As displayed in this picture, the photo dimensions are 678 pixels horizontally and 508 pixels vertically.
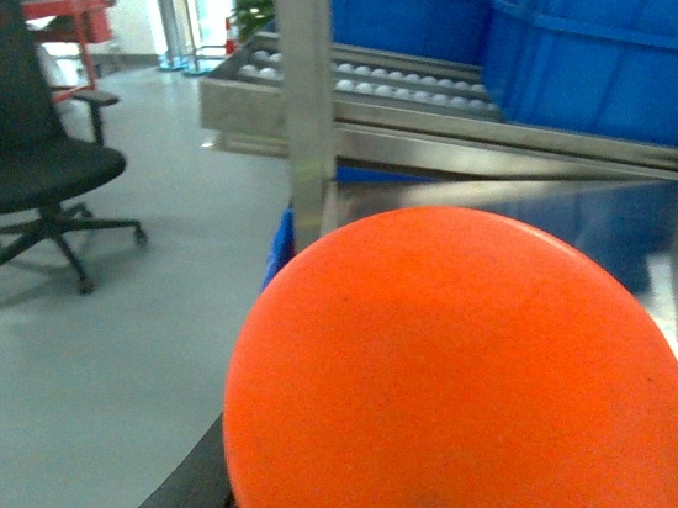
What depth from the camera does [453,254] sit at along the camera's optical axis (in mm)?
74

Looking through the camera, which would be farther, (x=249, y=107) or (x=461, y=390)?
(x=249, y=107)

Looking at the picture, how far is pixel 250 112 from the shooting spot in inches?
28.25

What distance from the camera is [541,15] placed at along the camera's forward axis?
0.682 meters

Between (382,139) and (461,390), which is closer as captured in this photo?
(461,390)

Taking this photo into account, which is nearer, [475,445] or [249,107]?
[475,445]

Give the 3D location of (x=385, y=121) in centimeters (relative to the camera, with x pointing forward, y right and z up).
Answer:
(72.5, 6.8, 19.6)

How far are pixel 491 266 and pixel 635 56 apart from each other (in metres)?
0.805

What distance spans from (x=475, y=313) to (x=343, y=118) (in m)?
0.696

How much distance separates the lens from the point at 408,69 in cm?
109.3

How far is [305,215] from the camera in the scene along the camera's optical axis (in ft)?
2.452

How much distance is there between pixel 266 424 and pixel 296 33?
62.5 cm

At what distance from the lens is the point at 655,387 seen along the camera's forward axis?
63 mm

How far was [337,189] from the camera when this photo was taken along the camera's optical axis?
2.289ft

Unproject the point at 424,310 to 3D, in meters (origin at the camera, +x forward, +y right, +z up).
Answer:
(0.068, 0.012, -0.008)

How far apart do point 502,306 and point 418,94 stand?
3.025 ft

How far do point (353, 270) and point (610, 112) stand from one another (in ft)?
2.714

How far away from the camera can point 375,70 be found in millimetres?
1067

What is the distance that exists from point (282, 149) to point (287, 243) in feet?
1.283

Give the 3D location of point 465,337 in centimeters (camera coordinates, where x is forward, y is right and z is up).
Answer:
(6.6, 1.7, -1.1)

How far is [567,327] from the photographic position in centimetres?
6.6
